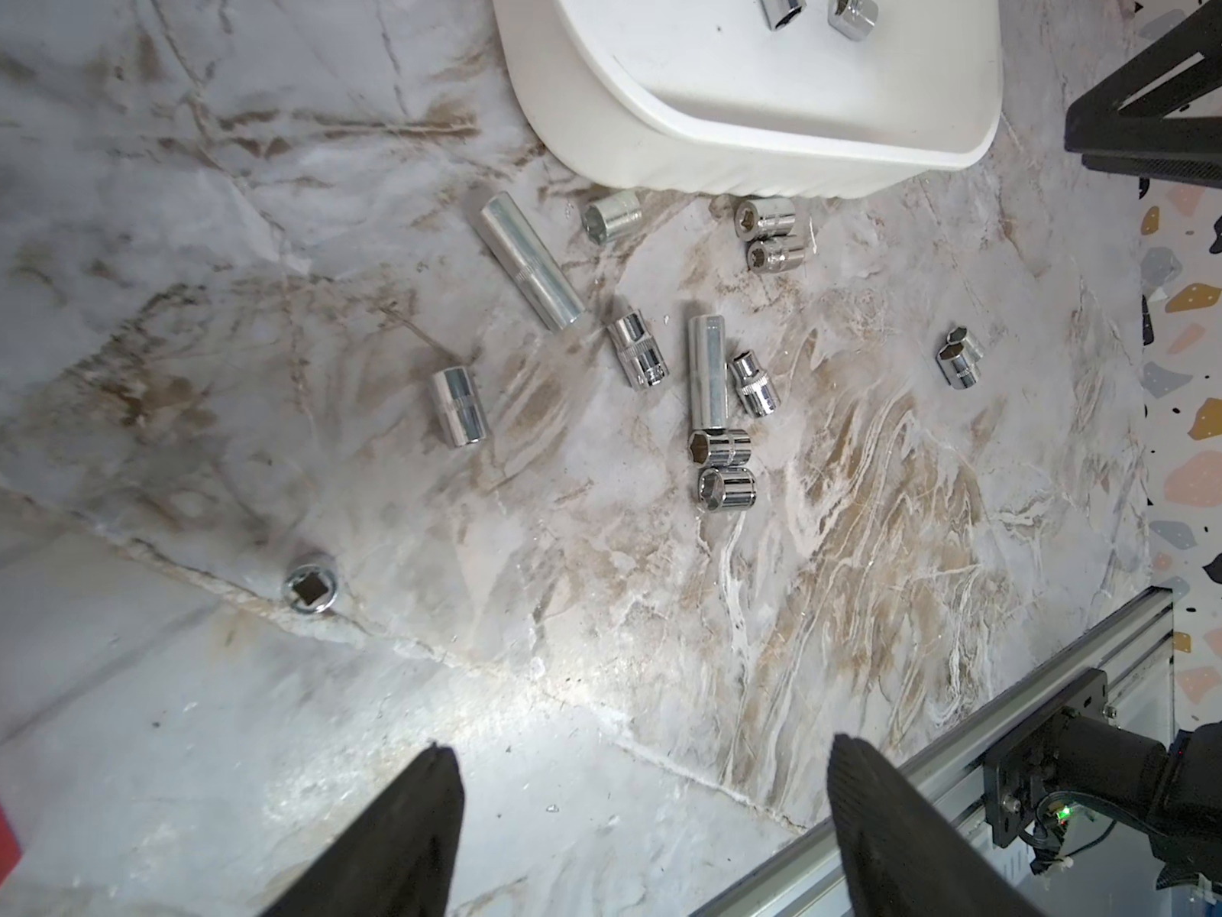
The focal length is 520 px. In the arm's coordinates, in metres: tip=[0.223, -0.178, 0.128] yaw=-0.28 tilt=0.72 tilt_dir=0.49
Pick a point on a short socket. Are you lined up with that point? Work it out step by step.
Short socket: at (764, 218)
Going straight down, the gripper lands at: (482, 625)
Gap right in the picture: about 0.124 m
Gap up in the picture: about 0.165 m
Picture right, in the arm's axes = (cos(yaw), sin(yaw)) = (cos(-0.28), sin(-0.28)) = (0.961, -0.276)
Picture up, in the arm's axes = (-sin(yaw), cos(yaw)) = (0.276, 0.961)
Move = gap right * picture right + gap up * picture up = 0.124 * (0.961, -0.276) + 0.165 * (0.276, 0.961) = (0.165, 0.124) m
New position = tip + move = (0.223, -0.178) + (0.165, 0.124) = (0.388, -0.054) m
Length of the move = sqrt(0.165^2 + 0.124^2) = 0.206 m
Lined up (within 0.02 m)? 0.206 >= 0.02, so no
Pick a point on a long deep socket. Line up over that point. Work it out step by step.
Long deep socket: at (499, 221)
Going straight down, the gripper lands at: (482, 625)
Gap right in the picture: about 0.002 m
Gap up in the picture: about 0.136 m
Picture right, in the arm's axes = (cos(yaw), sin(yaw)) = (cos(-0.28), sin(-0.28)) = (0.961, -0.276)
Picture up, in the arm's axes = (-sin(yaw), cos(yaw)) = (0.276, 0.961)
Move = gap right * picture right + gap up * picture up = 0.002 * (0.961, -0.276) + 0.136 * (0.276, 0.961) = (0.039, 0.130) m
New position = tip + move = (0.223, -0.178) + (0.039, 0.130) = (0.262, -0.048) m
Length of the move = sqrt(0.039^2 + 0.130^2) = 0.136 m
Lined up before the move (within 0.02 m)? 0.136 >= 0.02, so no
